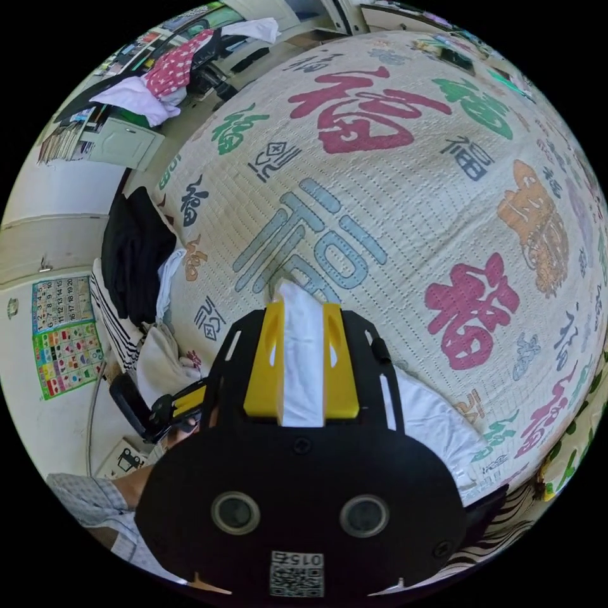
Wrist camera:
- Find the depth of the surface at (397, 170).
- roughly 129mm
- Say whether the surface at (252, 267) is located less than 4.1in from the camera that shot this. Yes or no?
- no
